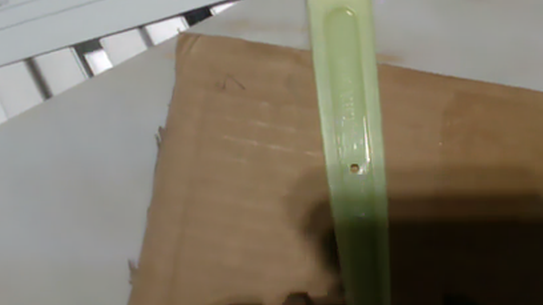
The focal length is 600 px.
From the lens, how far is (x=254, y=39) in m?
0.241

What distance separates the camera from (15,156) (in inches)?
9.40

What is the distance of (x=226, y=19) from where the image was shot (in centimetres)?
24.2

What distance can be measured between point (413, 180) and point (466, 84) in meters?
0.043

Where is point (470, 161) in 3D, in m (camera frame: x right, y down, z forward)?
(0.077, 0.004, 0.233)

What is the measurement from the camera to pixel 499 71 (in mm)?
241

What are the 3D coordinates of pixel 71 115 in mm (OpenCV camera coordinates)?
(-79, -15, 240)

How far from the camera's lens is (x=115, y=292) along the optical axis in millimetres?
236

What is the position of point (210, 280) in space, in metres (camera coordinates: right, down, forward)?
(-0.024, 0.050, 0.232)

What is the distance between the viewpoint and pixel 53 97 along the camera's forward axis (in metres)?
0.240

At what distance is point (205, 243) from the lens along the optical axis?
0.233 m

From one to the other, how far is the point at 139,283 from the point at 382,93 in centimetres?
12.0

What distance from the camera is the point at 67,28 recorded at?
242mm

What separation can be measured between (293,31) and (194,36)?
0.039 metres

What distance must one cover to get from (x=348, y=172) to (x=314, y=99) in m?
0.032

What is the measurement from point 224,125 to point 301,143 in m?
0.031

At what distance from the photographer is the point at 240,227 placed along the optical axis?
0.765 ft

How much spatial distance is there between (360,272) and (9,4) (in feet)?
0.566
